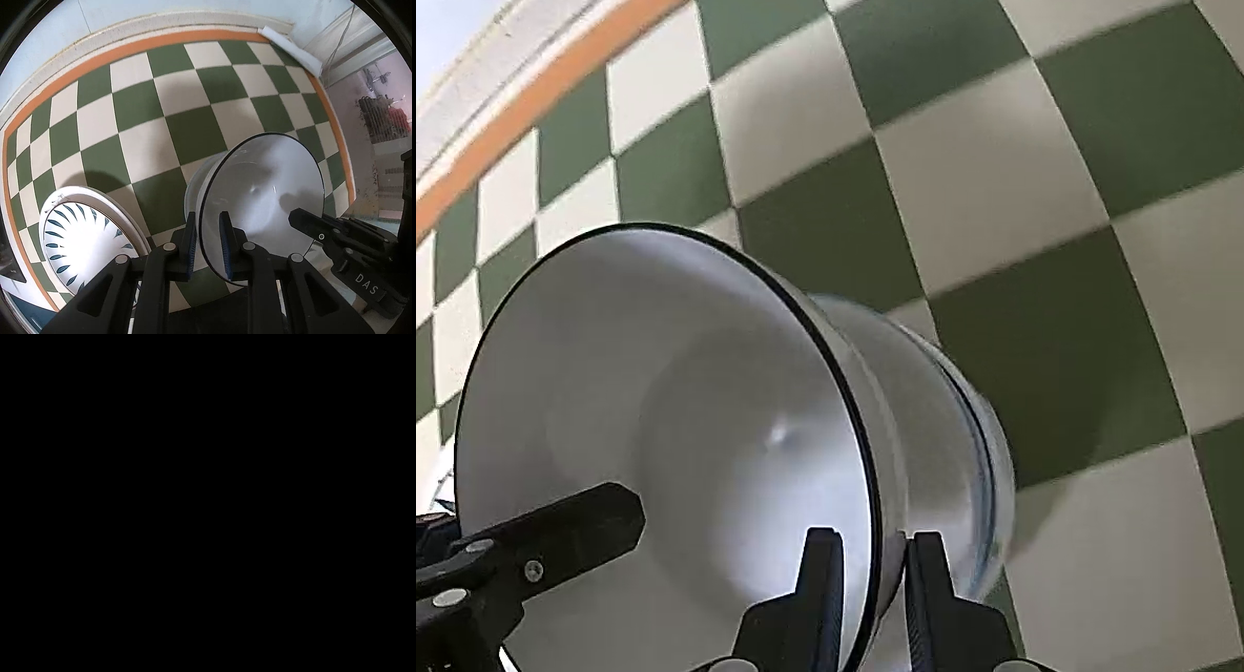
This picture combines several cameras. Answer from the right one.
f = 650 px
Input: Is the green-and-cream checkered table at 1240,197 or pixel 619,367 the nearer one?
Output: Pixel 619,367 is nearer.
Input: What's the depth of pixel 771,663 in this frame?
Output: That's 7.9 cm.
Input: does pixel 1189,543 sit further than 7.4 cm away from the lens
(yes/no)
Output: yes
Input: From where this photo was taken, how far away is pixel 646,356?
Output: Depth: 15.3 cm.
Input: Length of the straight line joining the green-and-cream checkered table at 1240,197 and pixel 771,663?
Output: I get 20.5 cm.
